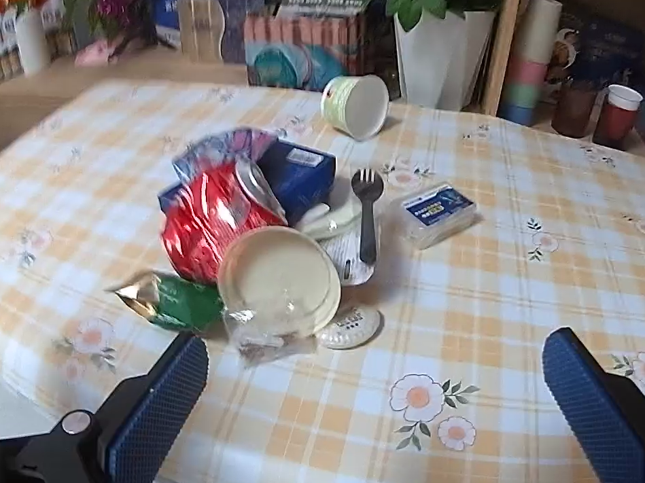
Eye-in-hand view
Q1. Would you say the tipped paper cup at (357, 108) is wider than 200 millimeters?
A. Yes
B. No
A1. B

Q2. Out of the crushed red can at (213, 219) and the small blue-white packet at (434, 212), which is closer in?
A. the small blue-white packet
B. the crushed red can
A2. B

Q3. Please report the distance between the lens and the green-gold wrapper at (172, 301).
A. 295 millimeters
B. 484 millimeters
A3. A

Q4. What's farther from the viewpoint: the blue box at (302, 174) or the cream lid at (278, 283)?
A. the cream lid
B. the blue box
A4. B

